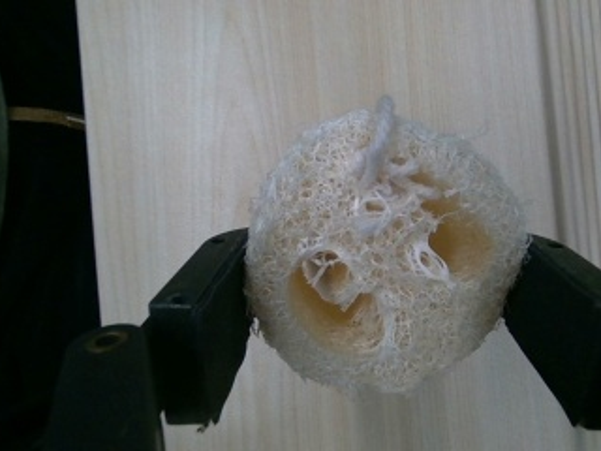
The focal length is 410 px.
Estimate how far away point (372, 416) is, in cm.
18.0
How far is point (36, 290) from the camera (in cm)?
27.3
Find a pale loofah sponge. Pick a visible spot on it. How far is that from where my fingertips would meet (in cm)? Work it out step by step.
Where the fingertips would meet: at (371, 256), depth ≈ 11.2 cm
Pale loofah sponge: at (387, 239), depth ≈ 7.3 cm
Ahead = object depth - fingertip depth = 7.3 - 11.2 = -3.9 cm
Right of the fingertips ≈ 0.0 cm
Down from the fingertips ≈ -0.6 cm
Straight-line distance = √(ahead² + right² + down²) = √((-3.9)² + 0.0² + (-0.6)²) = 3.9 cm
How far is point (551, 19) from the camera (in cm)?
18.1
